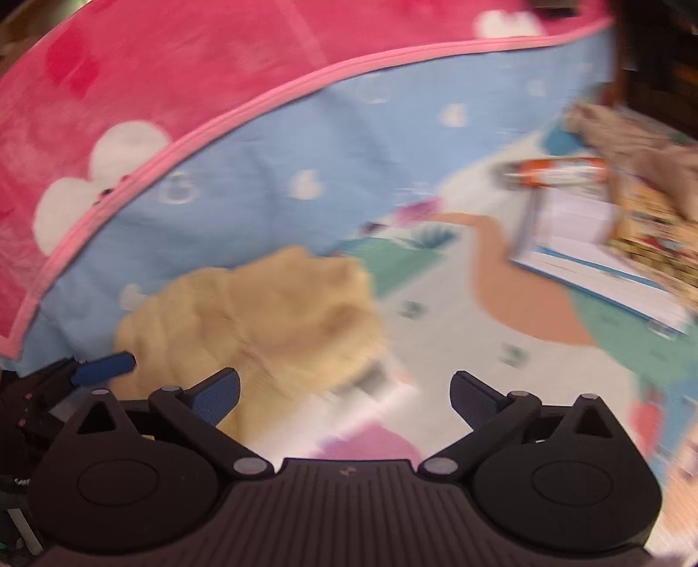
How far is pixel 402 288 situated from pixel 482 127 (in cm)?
33.3

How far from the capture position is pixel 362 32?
28.6 centimetres

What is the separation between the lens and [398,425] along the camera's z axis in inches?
10.42

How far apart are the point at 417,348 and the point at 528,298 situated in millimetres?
131

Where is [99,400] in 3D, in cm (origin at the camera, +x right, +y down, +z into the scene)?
(-6.8, 2.9, 6.7)

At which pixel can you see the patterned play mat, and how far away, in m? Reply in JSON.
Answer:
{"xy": [436, 349], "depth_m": 0.300}

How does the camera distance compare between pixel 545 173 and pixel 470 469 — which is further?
pixel 545 173

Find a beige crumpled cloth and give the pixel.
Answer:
(633, 140)

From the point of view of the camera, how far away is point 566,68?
0.463 metres

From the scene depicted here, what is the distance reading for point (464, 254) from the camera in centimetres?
36.0

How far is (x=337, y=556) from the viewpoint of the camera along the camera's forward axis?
0.112 feet

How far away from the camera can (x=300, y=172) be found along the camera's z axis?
380 mm

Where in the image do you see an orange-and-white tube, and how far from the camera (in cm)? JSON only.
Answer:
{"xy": [554, 172], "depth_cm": 38.0}

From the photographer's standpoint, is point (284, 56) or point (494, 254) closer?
point (284, 56)

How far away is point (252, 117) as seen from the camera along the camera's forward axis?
1.007 feet

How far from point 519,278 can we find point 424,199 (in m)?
0.185

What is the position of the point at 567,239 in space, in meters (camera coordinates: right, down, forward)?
(0.271, -0.070, 0.327)

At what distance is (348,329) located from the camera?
0.263m

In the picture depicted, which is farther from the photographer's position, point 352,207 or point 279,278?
point 352,207

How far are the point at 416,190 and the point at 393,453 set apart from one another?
0.352 meters

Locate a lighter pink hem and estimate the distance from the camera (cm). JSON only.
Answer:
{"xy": [247, 115], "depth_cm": 30.0}
